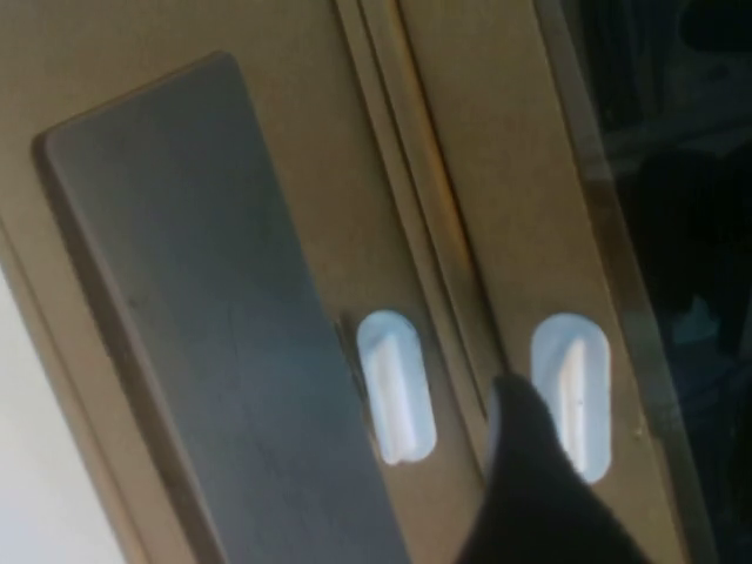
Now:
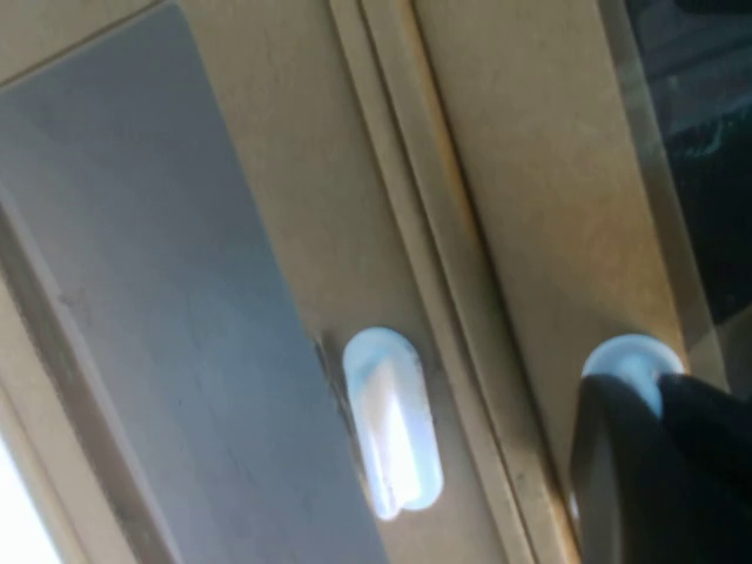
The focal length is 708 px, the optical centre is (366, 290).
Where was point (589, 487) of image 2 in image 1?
on the gripper
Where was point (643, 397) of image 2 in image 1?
on the gripper
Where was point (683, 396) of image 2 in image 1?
on the gripper
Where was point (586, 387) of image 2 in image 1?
on the gripper
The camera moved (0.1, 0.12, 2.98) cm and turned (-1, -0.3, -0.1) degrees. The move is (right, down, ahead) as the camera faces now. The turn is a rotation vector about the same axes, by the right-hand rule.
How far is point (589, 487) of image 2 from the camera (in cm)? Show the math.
Match in image 1: it moves with the camera, so can't triangulate
Depth ~ 10.5 cm
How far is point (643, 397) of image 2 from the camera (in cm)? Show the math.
Match in image 1: it moves with the camera, so can't triangulate
Depth ~ 9.6 cm
